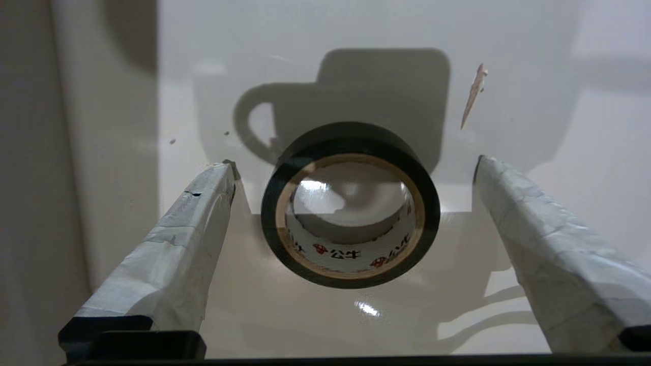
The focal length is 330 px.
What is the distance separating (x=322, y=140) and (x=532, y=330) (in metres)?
0.154

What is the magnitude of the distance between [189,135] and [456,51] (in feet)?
0.330

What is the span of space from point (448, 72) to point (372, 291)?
10.5 centimetres

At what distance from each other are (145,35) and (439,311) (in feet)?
0.570

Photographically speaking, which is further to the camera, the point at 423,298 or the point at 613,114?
the point at 423,298

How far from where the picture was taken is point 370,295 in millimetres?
165

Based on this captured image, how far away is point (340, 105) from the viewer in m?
0.122

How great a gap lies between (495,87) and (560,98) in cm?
2.4

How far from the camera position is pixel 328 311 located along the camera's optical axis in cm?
17.0

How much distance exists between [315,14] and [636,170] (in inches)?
5.38

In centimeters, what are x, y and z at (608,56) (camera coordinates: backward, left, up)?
(-11.1, -9.5, 4.5)

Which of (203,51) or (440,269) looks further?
(440,269)

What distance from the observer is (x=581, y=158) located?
128 millimetres

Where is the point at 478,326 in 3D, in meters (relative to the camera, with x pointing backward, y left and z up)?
(-0.174, -0.081, -0.072)

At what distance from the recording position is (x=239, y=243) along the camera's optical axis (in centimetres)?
15.0

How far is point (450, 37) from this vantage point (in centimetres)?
10.9

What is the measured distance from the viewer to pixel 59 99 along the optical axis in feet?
0.365

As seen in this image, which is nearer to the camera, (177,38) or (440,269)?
(177,38)

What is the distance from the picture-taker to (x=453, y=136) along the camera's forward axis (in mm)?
127

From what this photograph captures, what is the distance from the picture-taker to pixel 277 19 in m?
0.107

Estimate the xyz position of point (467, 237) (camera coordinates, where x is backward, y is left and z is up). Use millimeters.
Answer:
(-148, -63, -22)
